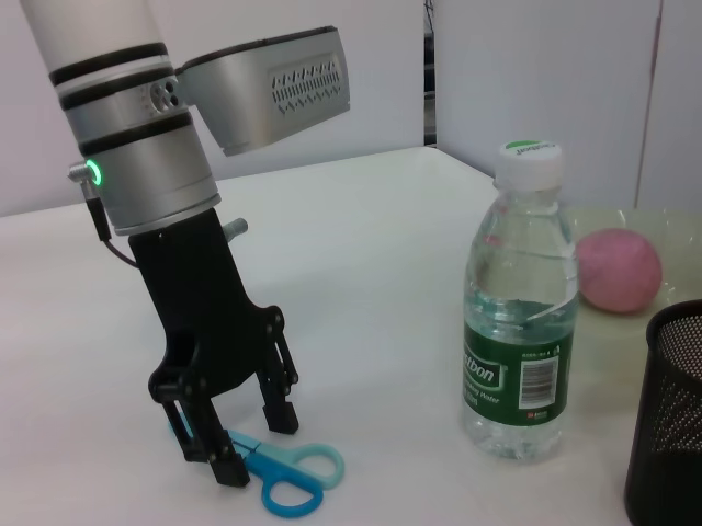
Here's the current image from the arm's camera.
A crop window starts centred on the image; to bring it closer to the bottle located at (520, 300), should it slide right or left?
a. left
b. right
b
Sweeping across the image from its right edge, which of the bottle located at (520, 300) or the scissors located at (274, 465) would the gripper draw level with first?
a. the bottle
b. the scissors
a
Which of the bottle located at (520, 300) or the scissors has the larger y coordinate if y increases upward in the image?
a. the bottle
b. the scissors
a
